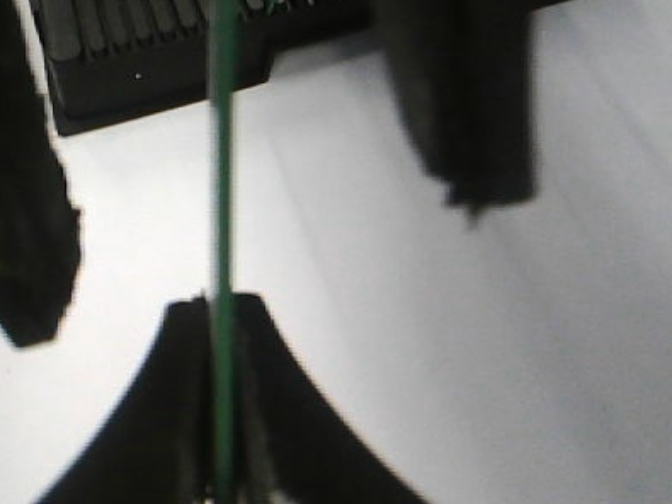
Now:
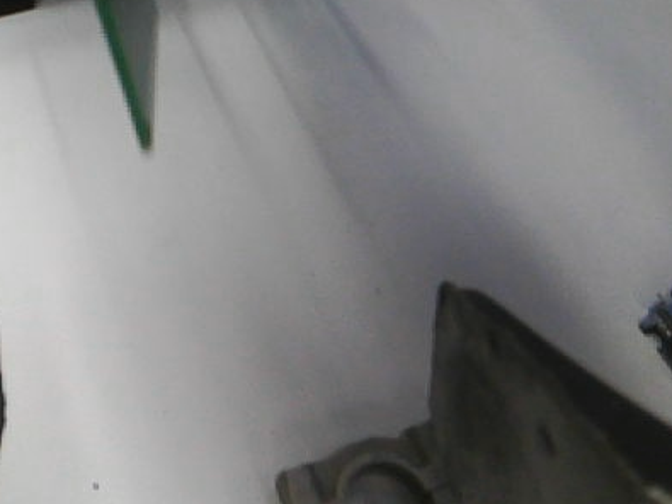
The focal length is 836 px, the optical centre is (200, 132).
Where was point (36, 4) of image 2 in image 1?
[269, 77]
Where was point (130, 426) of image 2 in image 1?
out of view
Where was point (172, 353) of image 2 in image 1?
[451, 501]
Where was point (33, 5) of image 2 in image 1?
[265, 80]
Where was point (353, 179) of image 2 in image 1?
[638, 300]
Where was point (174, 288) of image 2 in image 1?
[446, 424]
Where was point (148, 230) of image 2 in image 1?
[411, 352]
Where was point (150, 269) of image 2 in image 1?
[418, 399]
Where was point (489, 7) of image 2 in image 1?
out of view
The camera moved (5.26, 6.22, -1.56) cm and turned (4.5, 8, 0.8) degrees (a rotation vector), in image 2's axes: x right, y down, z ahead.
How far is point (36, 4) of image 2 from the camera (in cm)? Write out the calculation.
In image 1: (269, 77)
Lens distortion: small
Without the rotation = (269, 77) rotated by (-4.5, -8, -0.8) degrees = (152, 143)
Disparity in y = 143 − 4 = 139 px
Pixels from centre = 143 − 132 = 11 px
Depth = (focal length × move down − pixels from centre × move ahead) ÷ disparity = (836 × 6.22 − 11 × (-1.56)) ÷ 139 = (5199.92 − (-17.16)) ÷ 139 = 5217.08 ÷ 139 = 37.5 cm
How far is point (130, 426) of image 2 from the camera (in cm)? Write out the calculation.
In image 1: out of view, so can't triangulate
Depth by eye ≈ 26.4 cm
